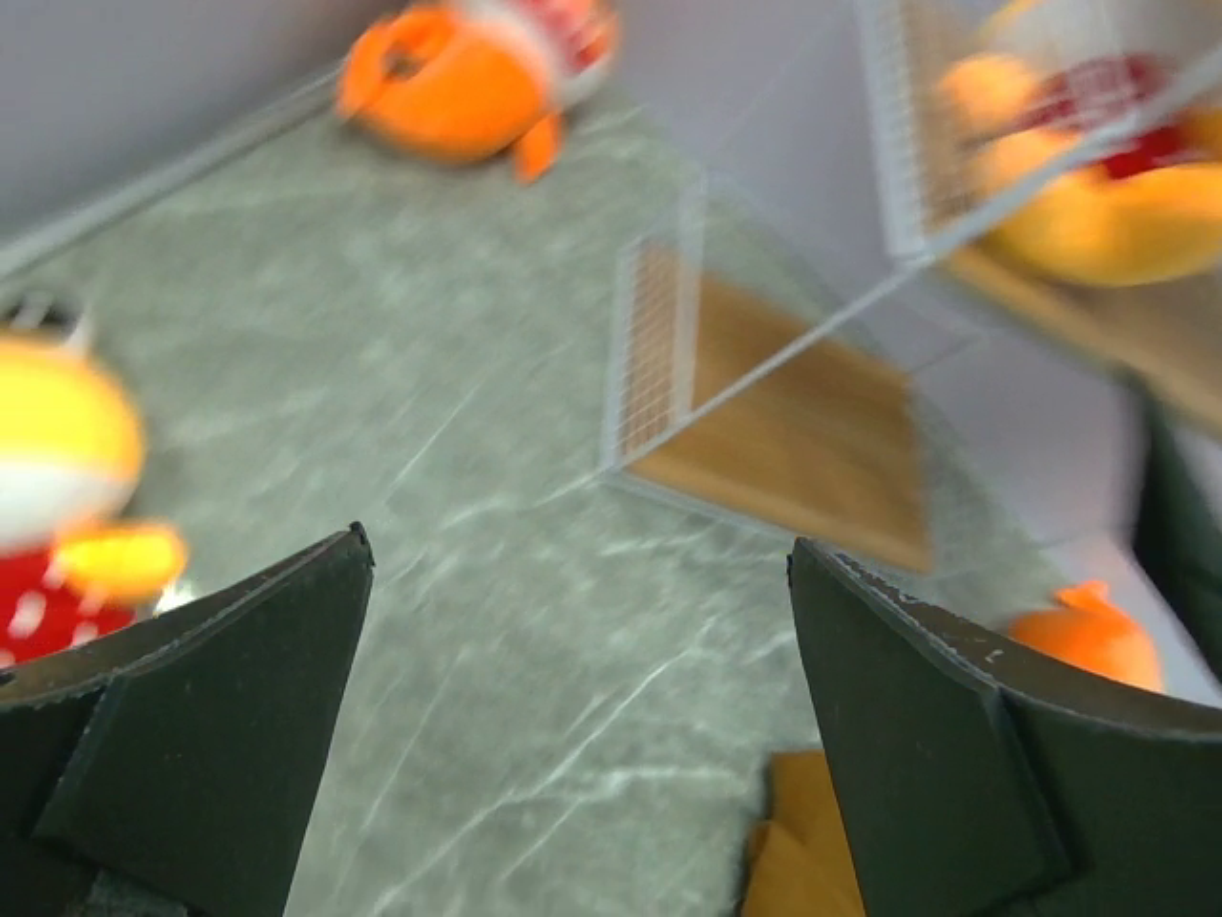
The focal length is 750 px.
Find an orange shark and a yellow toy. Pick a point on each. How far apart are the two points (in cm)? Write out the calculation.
Orange shark: pixel (468, 81), depth ≈ 46.0 cm
Yellow toy: pixel (79, 572), depth ≈ 26.7 cm
Offset in the image plane ≈ 29.5 cm
Depth offset = 46.0 − 26.7 = 19.3 cm
Straight-line distance = √(offset in the image plane² + depth offset²) = √(29.5² + 19.3²) = 35.3 cm
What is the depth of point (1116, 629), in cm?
56.0
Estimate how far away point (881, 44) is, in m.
0.355
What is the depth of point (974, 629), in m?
0.096
